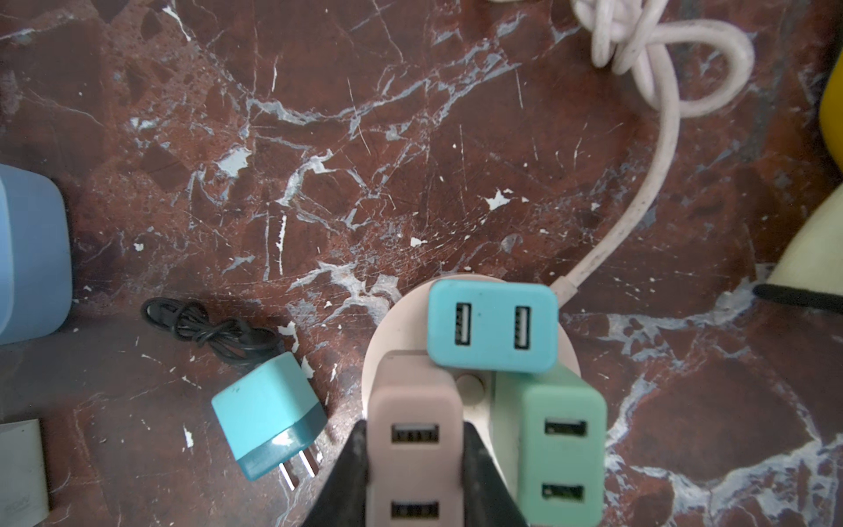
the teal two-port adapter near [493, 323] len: 0.040 m
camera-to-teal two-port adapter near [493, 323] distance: 0.092 m
